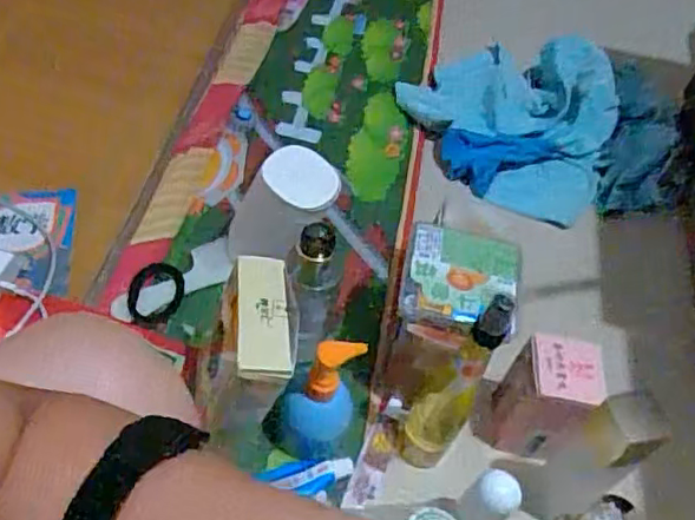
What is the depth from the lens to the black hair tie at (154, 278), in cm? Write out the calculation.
Opposite edges: (155, 262), (155, 325)
Physical span across the view ~ 6.7 cm
Apparent span = 325 - 262 = 63 px
Focal length ~ 700 px
Distance from the camera = focal length * physical span / apparent span = 700 * 6.7 / 63 = 74.4 cm
